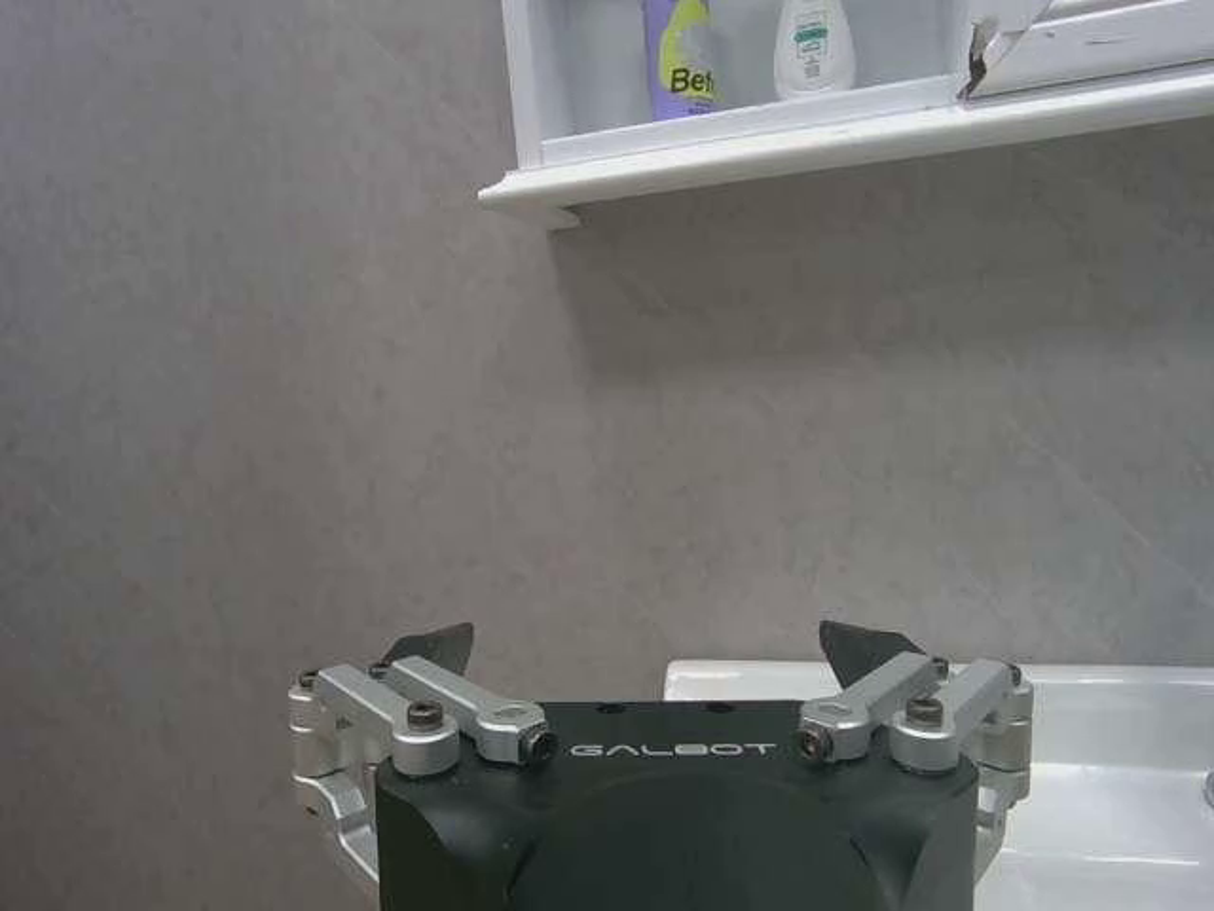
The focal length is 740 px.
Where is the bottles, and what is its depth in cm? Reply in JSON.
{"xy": [681, 35], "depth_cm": 48.1}
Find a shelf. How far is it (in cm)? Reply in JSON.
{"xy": [759, 143], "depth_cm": 43.8}
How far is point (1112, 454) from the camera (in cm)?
52.4
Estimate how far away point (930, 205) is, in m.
0.526
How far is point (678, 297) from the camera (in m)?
0.581
